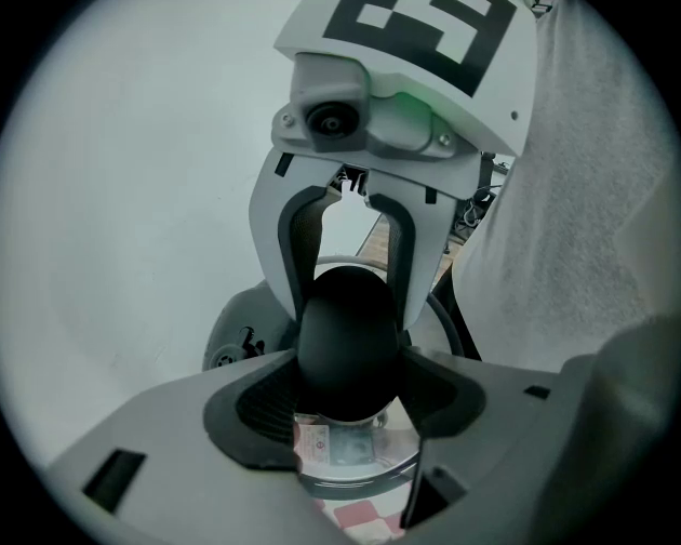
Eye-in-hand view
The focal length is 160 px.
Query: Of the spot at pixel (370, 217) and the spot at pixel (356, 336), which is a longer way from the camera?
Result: the spot at pixel (370, 217)
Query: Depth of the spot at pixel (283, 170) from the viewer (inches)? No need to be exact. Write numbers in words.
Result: four inches
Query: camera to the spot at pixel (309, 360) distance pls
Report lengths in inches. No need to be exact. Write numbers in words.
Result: three inches
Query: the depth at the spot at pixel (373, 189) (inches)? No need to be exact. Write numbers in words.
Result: four inches
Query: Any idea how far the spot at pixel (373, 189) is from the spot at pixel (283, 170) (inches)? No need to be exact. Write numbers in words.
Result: two inches
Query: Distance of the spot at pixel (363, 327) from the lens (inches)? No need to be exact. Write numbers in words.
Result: four inches
